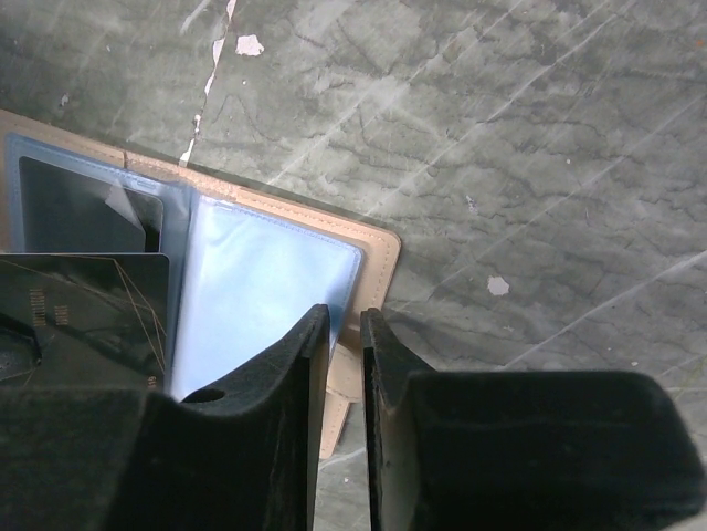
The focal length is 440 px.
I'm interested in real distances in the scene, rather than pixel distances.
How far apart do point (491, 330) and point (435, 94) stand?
0.270ft

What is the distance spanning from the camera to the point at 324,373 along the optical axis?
13.7 centimetres

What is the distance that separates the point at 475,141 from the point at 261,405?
0.103 m

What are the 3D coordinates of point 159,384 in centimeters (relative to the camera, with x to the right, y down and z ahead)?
(-8.4, 5.1, 18.0)

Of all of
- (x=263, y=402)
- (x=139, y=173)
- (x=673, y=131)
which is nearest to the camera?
(x=263, y=402)

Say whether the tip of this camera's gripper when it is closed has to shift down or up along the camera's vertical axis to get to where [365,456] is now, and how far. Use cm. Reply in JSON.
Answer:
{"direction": "down", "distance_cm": 6.8}

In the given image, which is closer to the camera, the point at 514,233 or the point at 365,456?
the point at 514,233

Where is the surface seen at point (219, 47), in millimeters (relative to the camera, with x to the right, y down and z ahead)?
(-45, -68, 136)

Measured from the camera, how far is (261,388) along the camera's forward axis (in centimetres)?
8.0

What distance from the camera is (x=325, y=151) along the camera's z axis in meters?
0.142

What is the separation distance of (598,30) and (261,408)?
0.419 feet

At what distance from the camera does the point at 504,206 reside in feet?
0.455

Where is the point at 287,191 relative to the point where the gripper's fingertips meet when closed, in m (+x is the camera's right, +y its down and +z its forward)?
(-0.022, -0.041, 0.001)

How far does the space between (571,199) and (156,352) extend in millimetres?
162

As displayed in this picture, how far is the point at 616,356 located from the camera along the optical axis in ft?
0.494

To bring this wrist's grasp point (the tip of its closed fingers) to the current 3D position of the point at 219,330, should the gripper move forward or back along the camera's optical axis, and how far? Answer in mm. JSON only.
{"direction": "forward", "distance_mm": 22}

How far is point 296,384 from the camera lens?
0.085 m

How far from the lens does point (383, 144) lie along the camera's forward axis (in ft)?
0.454

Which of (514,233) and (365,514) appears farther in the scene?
(365,514)

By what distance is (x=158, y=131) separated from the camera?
15.0 cm

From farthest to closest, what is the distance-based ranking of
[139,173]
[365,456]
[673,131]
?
1. [365,456]
2. [139,173]
3. [673,131]

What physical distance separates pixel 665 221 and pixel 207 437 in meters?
0.143

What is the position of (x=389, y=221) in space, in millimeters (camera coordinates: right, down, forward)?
(9, -14, 148)

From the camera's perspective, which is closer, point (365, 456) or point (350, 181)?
point (350, 181)

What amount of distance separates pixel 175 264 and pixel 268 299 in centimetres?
3.8

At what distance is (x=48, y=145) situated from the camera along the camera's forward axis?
159 mm

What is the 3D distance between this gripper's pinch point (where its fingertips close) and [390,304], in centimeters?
1.7
